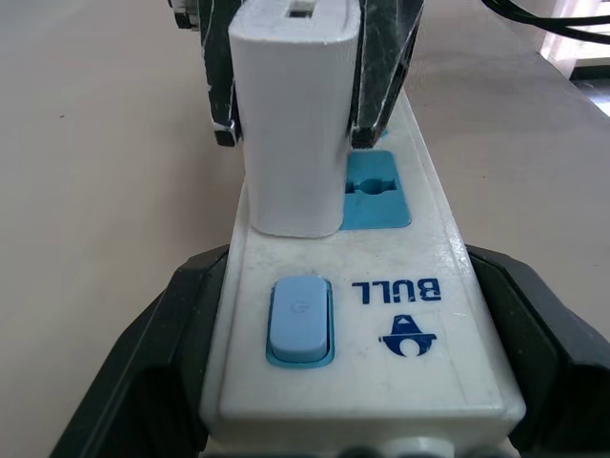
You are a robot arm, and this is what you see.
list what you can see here power strip, white charger, black gripper jaws, black cables, pale surface
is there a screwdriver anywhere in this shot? No, there's no screwdriver in view.
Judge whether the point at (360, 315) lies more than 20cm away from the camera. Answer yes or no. No
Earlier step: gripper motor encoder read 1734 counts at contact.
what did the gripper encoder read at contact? 1734 counts
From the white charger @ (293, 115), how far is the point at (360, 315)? About 4.2cm
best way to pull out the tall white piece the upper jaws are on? Grip it firmly by its sides and pull it straight out without twisting, while the base is held steady.
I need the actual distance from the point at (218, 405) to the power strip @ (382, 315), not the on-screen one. About 3.6cm
